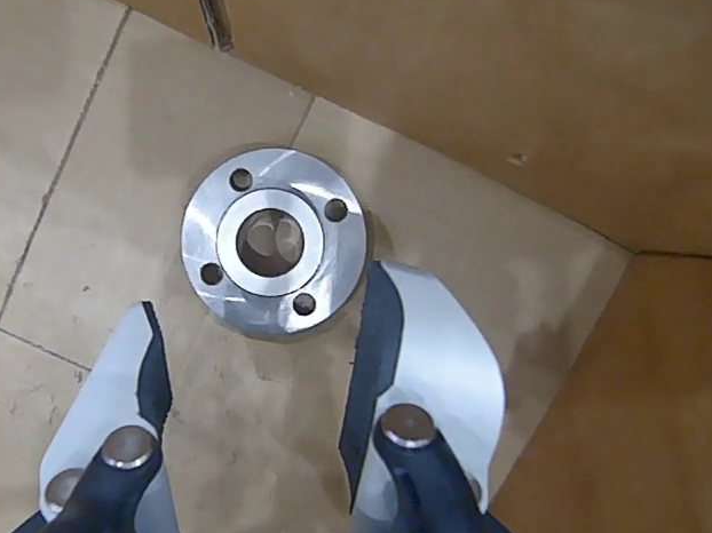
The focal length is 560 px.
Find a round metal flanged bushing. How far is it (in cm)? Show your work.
Position in the image: (276, 244)
Edges: (208, 176), (341, 308)
Apparent size = √((341 − 208)² + (308 − 176)²) = 187 px
Actual size ≈ 5.7 cm
Depth = focal length × actual size / apparent size = 560 × 5.7 / 187 = 17.1 cm
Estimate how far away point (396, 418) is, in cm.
8.9
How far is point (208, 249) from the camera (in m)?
0.17
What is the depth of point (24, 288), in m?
0.18
